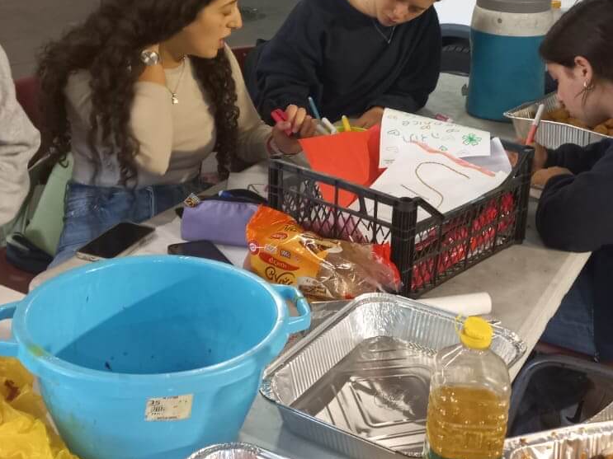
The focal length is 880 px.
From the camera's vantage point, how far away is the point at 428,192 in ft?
5.98

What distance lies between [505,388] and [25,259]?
163 centimetres

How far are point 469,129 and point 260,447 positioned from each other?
3.28 ft

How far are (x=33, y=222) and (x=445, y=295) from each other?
3.91 feet

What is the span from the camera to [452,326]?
1530mm

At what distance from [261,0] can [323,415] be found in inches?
250

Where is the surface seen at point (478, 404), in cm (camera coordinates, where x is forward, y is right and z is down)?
(114, 22, 22)

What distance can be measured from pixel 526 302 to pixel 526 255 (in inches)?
8.3

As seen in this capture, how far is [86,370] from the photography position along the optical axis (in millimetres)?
1075

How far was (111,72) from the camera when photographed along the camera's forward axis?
2205 mm

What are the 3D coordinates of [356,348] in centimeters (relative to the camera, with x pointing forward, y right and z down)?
(158, 9, 21)

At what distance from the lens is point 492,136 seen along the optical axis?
1961 millimetres

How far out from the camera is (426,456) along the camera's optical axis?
1179mm

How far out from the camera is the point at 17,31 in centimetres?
609

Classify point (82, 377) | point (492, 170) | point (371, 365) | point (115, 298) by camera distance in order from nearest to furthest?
point (82, 377) < point (115, 298) < point (371, 365) < point (492, 170)

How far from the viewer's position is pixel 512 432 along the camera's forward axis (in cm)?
230

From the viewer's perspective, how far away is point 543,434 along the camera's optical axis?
127 cm

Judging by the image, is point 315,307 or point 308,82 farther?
point 308,82

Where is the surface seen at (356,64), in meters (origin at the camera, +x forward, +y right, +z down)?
(2.95, 0.17, -0.56)

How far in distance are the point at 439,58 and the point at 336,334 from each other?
1816 millimetres

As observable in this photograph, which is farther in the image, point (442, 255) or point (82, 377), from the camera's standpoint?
point (442, 255)

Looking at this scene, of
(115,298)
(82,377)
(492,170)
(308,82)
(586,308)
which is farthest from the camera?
(308,82)
